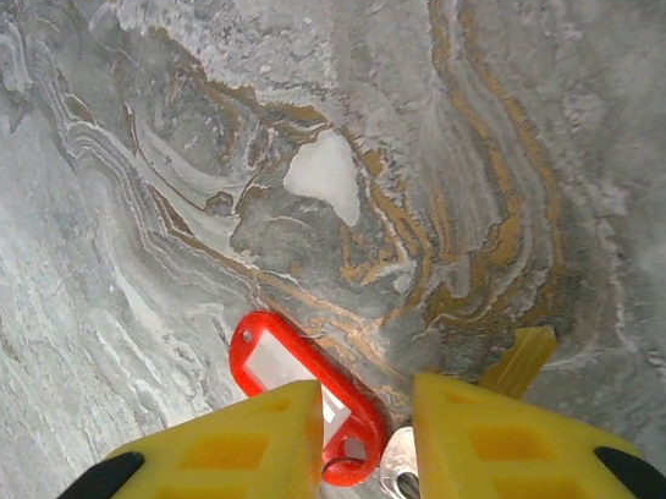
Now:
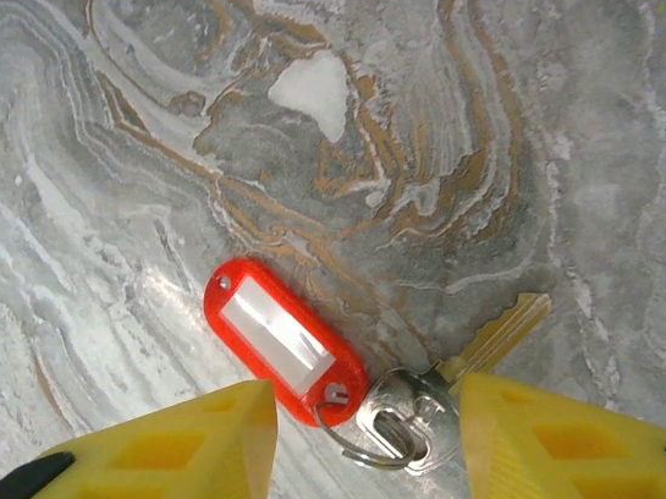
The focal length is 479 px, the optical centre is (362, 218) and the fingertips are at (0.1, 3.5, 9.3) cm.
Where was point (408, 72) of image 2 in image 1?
[414, 138]
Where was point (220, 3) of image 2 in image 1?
[229, 101]
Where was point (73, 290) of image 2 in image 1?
[164, 384]
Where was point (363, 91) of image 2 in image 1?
[371, 167]
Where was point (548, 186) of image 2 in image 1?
[603, 251]
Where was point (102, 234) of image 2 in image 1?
[175, 332]
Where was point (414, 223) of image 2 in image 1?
[449, 307]
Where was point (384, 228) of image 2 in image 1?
[417, 314]
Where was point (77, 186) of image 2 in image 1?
[151, 290]
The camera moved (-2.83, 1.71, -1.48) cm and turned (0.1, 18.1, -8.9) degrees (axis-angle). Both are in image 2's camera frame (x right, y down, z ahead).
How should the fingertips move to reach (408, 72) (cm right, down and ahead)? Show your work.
In image 1: (414, 138)
Lens distortion: small
Corrected for the turn = (414, 138) rotated by (-0.1, -18.1, 8.9) degrees = (274, 135)
Shift in x = 274 - 408 = -134 px
Pixels from centre = 274 - 362 = -88 px
Depth = (focal length · move right - pixels from centre · move ahead) / shift = (479 · (-2.83) - (-88) · (-1.48)) / (-134) = (-1355.57 - 130.24) / (-134) = -1485.81 / (-134) = 11.1 cm
Right of the camera = (x - centre x) · depth / focal length = (408 - 362) · 11.1 / 479 = 1.1 cm
Down from the camera = (y - centre y) · depth / focal length = (72 - 218) · 11.1 / 479 = -3.4 cm
From the fingertips = (right, down, depth) - fingertips = (1.1, -3.4, 11.1) - (0.1, 3.5, 9.3) = (1.0, -6.9, 1.8) cm
If I closed now, would that point be between the fingertips? no
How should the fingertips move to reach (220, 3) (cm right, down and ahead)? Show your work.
In image 1: (229, 101)
Lens distortion: small
Corrected for the turn = (229, 101) rotated by (-0.1, -18.1, 8.9) degrees = (69, 50)
Shift in x = 69 - 220 = -151 px
Pixels from centre = 69 - 362 = -293 px
Depth = (focal length · move right - pixels from centre · move ahead) / shift = (479 · (-2.83) - (-293) · (-1.48)) / (-151) = (-1355.57 - 433.64) / (-151) = -1789.21 / (-151) = 11.8 cm
Right of the camera = (x - centre x) · depth / focal length = (220 - 362) · 11.8 / 479 = -3.5 cm
Down from the camera = (y - centre y) · depth / focal length = (3 - 218) · 11.8 / 479 = -5.3 cm
From the fingertips = (right, down, depth) - fingertips = (-3.5, -5.3, 11.8) - (0.1, 3.5, 9.3) = (-3.6, -8.8, 2.5) cm
If I closed now, would that point be between the fingertips? no
